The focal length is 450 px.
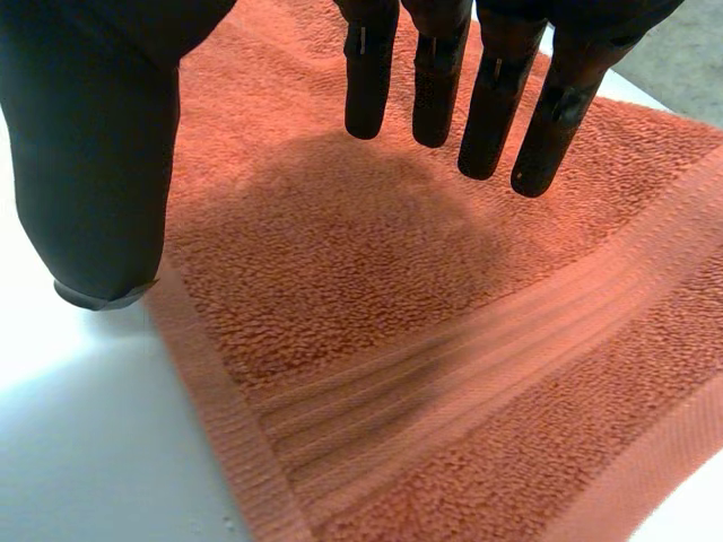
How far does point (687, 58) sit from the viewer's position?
573mm

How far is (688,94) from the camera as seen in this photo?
58.3 centimetres

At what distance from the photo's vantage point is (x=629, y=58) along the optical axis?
613mm

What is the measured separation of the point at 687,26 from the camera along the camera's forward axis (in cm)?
56.4

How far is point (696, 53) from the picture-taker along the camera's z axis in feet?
1.855
